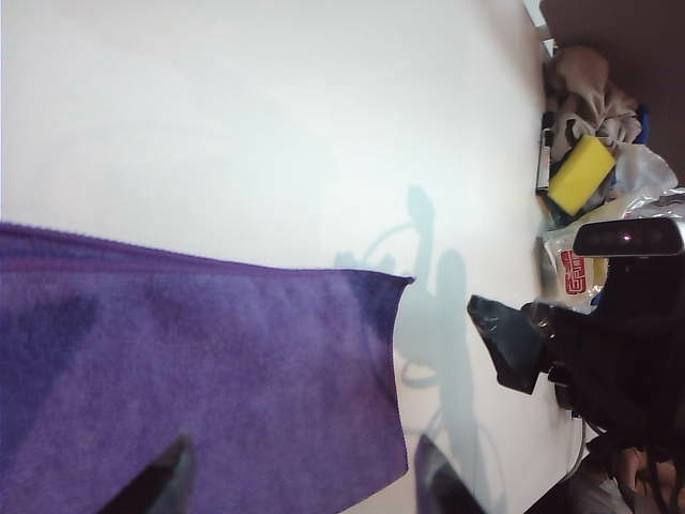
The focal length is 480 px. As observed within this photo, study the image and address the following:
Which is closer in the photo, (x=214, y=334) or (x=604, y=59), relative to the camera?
(x=214, y=334)

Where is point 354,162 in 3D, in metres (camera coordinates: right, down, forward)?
(0.002, -0.068, 0.341)

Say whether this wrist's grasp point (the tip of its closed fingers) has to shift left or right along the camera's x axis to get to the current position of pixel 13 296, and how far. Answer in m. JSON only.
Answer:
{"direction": "left", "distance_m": 0.099}

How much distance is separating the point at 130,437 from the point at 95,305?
0.173 feet

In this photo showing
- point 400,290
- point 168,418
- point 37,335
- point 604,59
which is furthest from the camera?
point 604,59

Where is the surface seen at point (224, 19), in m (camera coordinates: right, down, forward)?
(-0.065, -0.121, 0.248)

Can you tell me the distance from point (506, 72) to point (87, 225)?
57.2 centimetres

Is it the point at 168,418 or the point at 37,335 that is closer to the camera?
the point at 37,335

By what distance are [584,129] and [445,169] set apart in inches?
15.24

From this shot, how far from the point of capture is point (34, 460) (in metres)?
0.16

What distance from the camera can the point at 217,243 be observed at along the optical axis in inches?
9.49

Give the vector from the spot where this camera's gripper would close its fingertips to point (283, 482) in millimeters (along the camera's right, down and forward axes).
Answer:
(-28, 84, 172)

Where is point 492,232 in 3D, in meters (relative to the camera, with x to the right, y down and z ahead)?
(0.165, -0.030, 0.570)

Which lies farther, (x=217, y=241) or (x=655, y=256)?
(x=655, y=256)

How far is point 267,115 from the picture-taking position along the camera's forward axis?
27.1 cm

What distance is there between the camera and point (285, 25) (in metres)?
0.28

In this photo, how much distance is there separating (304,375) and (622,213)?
60.9 centimetres

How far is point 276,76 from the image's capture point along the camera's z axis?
278mm

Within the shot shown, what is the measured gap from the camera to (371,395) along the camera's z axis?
13.39 inches

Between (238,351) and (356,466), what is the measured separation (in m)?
0.14

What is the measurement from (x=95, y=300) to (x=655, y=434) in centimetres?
26.4

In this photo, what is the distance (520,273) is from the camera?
0.66 metres

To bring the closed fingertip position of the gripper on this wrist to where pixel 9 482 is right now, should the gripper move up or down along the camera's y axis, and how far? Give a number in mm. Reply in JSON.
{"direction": "down", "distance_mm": 34}

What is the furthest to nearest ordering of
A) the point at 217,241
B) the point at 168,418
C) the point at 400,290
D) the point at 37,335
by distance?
the point at 400,290
the point at 217,241
the point at 168,418
the point at 37,335

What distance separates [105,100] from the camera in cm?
19.7

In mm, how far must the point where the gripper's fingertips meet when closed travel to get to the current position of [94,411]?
120

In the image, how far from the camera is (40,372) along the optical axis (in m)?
0.16
